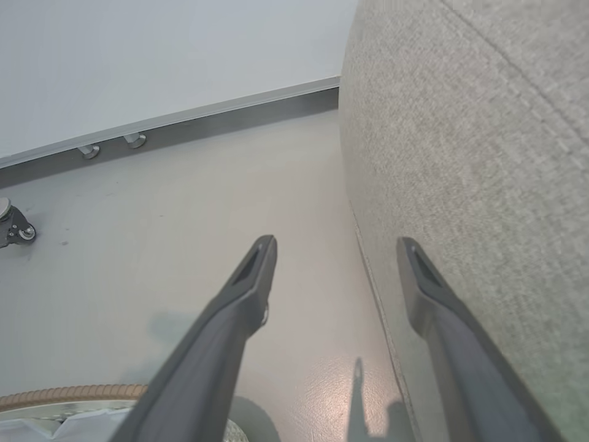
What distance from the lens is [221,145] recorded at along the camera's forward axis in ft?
1.958

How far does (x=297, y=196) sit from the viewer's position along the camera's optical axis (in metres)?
0.490

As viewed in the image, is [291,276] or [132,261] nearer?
[291,276]

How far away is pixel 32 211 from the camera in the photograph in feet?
2.000

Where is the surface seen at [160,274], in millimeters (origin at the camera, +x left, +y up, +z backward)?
(199, -80, -469)

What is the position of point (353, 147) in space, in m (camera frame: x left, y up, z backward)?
(-0.041, 0.051, -0.205)

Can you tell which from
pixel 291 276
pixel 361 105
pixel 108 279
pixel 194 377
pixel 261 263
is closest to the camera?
pixel 194 377

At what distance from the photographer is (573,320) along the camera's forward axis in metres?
0.064

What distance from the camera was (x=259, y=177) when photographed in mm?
531

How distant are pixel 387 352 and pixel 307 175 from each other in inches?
11.68

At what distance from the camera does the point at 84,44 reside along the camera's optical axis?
0.439 m

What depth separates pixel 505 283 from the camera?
81mm

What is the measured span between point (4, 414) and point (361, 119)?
0.372m

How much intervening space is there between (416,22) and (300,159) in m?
0.401

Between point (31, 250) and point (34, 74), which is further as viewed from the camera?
point (31, 250)

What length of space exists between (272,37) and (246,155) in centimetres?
20.0

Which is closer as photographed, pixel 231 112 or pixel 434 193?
pixel 434 193

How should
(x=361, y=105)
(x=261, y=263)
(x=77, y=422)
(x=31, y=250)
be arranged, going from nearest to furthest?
1. (x=261, y=263)
2. (x=361, y=105)
3. (x=77, y=422)
4. (x=31, y=250)

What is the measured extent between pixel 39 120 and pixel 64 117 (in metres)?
0.041

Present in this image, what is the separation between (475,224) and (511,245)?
0.046ft

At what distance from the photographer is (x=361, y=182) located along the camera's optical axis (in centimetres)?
19.7

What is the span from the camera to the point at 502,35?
0.312 feet

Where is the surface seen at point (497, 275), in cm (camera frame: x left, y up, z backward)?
(-6.1, -1.6, -8.4)
